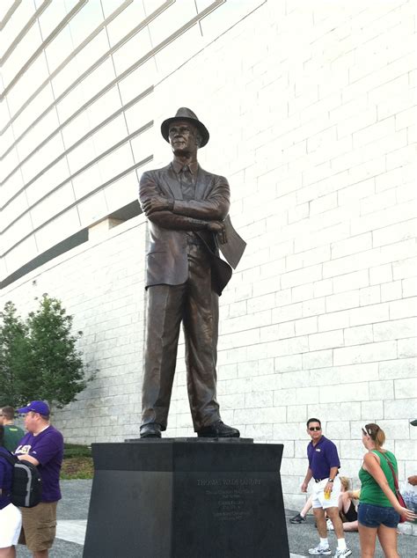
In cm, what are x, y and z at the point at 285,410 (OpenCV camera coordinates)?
(157, 268, 1370)

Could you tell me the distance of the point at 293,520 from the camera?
1175 cm

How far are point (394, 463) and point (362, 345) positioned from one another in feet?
19.8

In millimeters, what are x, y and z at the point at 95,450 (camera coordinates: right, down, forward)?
(-881, 1334, 5242)

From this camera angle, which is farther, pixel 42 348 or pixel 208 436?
pixel 42 348

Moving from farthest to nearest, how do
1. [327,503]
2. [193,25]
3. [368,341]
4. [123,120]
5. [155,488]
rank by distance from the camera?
1. [123,120]
2. [193,25]
3. [368,341]
4. [327,503]
5. [155,488]

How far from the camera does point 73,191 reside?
28.8m

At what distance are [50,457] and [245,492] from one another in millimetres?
2272

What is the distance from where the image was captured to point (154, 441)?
15.7 feet

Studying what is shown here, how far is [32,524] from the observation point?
6.25 m

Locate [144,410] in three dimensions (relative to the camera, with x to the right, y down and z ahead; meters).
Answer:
(-0.50, 1.04, 5.30)

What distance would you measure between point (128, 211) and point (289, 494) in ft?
48.0

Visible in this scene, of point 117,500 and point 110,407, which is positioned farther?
point 110,407

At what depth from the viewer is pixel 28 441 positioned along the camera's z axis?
6.53 metres

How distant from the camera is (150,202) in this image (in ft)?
18.0

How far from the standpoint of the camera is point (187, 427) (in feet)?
53.4

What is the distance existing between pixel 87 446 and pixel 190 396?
18028 millimetres

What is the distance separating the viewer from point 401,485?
429 inches

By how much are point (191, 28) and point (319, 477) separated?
15613mm

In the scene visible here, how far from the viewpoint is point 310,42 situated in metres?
14.4

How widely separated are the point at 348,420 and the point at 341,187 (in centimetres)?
446

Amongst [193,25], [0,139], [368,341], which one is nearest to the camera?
[368,341]

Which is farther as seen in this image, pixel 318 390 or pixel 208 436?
pixel 318 390
